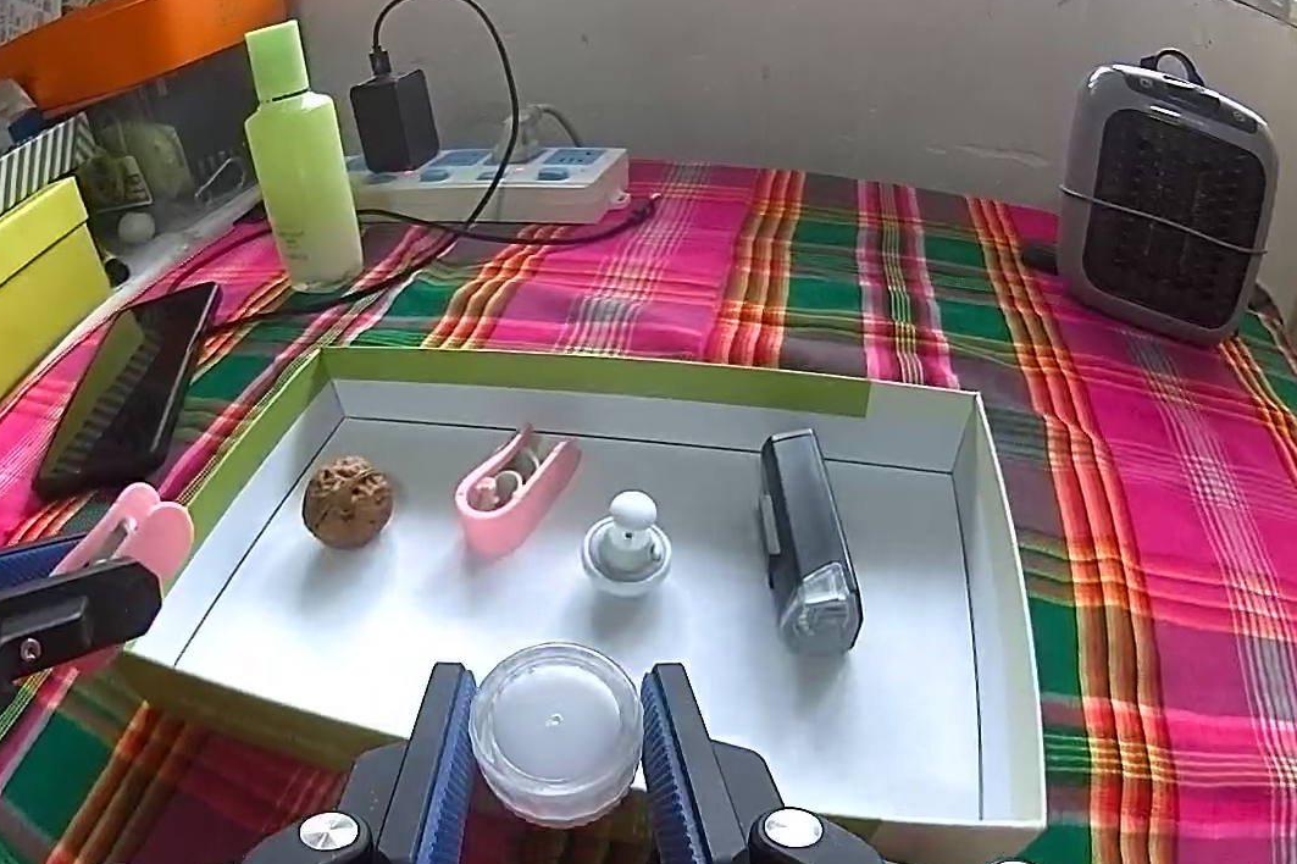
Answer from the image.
Input: Please work out how wide the walnut at (349, 502) is.
Output: I'd say 3.0 centimeters.
Input: Now determine: the black bike light at (809, 542) or the walnut at (349, 502), which is farther from the camera?
Output: That would be the walnut.
